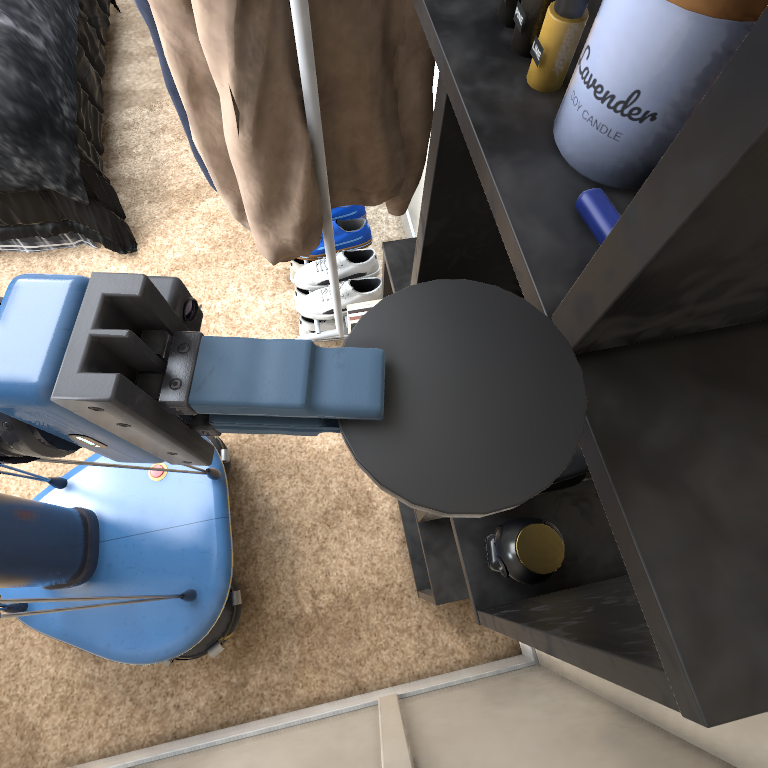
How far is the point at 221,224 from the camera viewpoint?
5.973 feet

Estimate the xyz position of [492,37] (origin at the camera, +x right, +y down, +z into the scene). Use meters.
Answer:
(0.082, -0.262, 0.350)

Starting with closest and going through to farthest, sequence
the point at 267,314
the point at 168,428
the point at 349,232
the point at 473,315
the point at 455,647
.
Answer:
the point at 168,428, the point at 473,315, the point at 455,647, the point at 349,232, the point at 267,314

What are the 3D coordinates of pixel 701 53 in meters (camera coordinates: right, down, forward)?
(0.149, -0.155, 0.216)

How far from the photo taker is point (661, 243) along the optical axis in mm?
165

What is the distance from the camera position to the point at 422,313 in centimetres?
20.5

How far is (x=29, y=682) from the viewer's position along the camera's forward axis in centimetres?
122.1

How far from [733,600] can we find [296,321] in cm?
156.5

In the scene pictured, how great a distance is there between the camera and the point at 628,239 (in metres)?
0.182

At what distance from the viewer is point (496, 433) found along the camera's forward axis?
0.184 m

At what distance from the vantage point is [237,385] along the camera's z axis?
176 millimetres

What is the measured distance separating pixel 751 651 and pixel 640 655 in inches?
2.25

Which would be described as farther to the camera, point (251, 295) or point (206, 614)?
point (251, 295)

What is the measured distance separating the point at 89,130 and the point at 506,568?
1.973 metres

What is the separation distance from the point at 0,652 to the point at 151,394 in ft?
5.256

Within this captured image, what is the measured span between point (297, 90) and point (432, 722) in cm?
120.0

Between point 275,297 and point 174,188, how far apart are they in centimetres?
68.9

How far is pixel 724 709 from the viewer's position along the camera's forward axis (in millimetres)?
187

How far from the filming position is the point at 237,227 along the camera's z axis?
71.53 inches

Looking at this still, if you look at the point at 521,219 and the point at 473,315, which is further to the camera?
the point at 521,219

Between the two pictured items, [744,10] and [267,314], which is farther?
[267,314]

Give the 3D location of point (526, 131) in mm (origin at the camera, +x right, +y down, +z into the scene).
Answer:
(96, -171, 312)

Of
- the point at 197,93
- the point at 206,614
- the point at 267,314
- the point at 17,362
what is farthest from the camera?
the point at 267,314
